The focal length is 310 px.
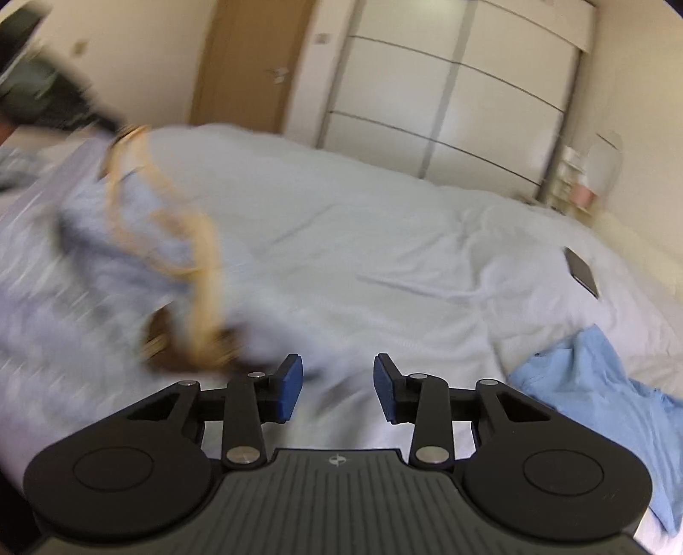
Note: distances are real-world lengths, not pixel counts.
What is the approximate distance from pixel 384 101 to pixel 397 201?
152.4cm

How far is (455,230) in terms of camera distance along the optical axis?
0.658m

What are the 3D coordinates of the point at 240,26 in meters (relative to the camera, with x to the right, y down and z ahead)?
(-0.747, -2.030, 1.742)

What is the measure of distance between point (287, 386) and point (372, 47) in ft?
7.556

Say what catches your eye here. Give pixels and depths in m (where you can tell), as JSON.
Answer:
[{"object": "bed", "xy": [384, 256], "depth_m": 0.452}, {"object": "light blue shirt", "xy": [606, 393]}, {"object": "dark phone", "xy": [582, 271], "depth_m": 0.502}]

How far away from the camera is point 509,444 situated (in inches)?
2.17

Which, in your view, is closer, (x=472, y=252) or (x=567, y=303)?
(x=567, y=303)

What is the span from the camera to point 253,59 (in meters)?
1.848

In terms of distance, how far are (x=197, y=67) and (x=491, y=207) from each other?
105.20 inches

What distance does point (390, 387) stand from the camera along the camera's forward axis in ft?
0.323

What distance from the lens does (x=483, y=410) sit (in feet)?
0.245

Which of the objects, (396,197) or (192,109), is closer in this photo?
(396,197)

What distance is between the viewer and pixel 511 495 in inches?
1.63

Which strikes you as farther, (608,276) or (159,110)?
(159,110)

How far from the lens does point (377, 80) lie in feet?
5.884

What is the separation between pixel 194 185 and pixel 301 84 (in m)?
1.762

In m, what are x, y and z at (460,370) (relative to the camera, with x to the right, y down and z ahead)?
(0.114, 0.075, 0.274)

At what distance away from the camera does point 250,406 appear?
75mm
